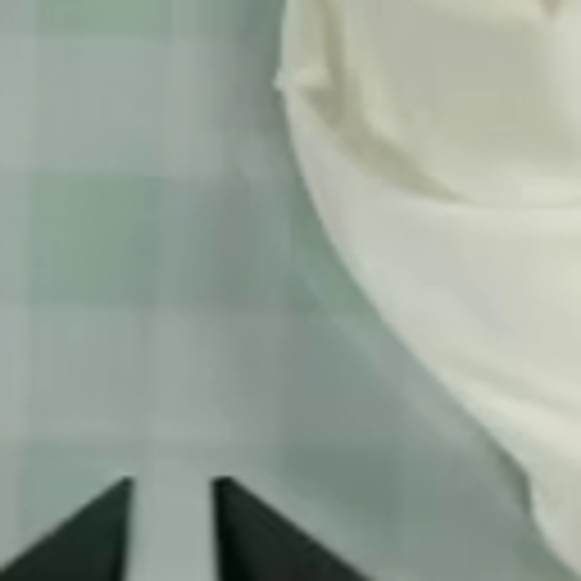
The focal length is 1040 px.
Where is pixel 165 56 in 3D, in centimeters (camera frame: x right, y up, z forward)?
(-3.9, 7.3, 32.4)

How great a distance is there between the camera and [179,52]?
0.324 meters

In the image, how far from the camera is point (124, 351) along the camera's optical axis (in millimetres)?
327

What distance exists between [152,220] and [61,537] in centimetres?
18.1

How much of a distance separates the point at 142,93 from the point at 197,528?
0.462 feet

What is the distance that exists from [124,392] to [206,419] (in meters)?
0.028

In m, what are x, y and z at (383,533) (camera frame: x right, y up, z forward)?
(0.030, -0.080, 0.347)

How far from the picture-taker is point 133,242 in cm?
32.5

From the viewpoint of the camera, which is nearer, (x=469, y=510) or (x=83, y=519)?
(x=83, y=519)

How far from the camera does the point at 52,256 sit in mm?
320

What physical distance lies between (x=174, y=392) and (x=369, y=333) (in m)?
0.066

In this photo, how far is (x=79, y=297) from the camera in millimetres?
323

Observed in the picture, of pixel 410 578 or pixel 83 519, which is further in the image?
pixel 410 578

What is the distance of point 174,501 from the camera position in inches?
13.04

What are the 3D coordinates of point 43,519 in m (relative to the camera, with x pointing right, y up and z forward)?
(-0.079, -0.073, 0.325)

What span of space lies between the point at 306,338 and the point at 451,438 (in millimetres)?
60

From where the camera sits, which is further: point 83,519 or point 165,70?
point 165,70

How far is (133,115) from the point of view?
0.323m

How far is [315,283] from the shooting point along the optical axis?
13.23 inches

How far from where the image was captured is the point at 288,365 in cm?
33.7
